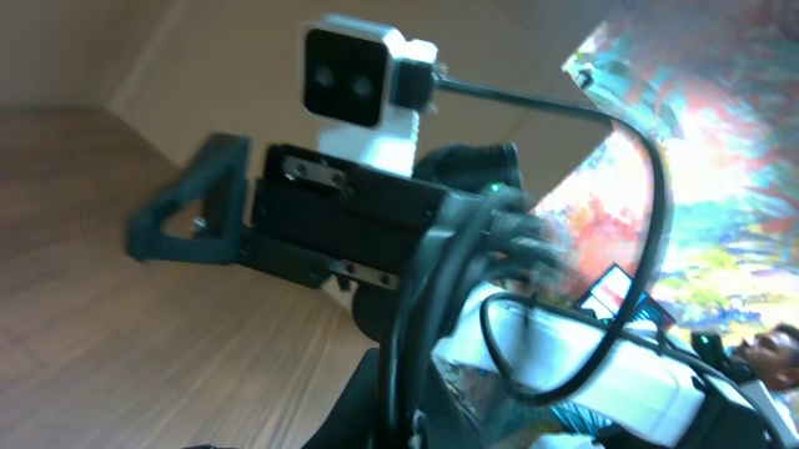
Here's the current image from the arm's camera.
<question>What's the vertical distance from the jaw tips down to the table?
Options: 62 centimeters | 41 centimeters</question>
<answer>41 centimeters</answer>
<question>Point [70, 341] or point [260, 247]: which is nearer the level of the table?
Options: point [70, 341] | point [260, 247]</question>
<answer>point [70, 341]</answer>
